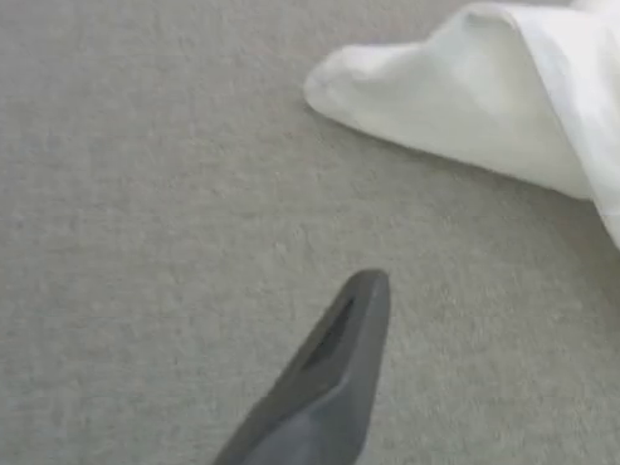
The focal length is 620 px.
What depth does the camera see pixel (293, 130) at?
Options: 19 in | 40 in | 9 in
9 in
camera to pixel (250, 65) distance pls
Options: 10 in | 32 in | 18 in
10 in
Estimate the distance between the camera and pixel (502, 313).
Options: 11 in | 5 in | 8 in
8 in
If I'm looking through this camera, how far away is pixel (557, 67)?
Options: 14 in | 7 in
7 in
Please give distance of pixel (16, 407) from pixel (293, 130).
Options: 9 in | 5 in
5 in
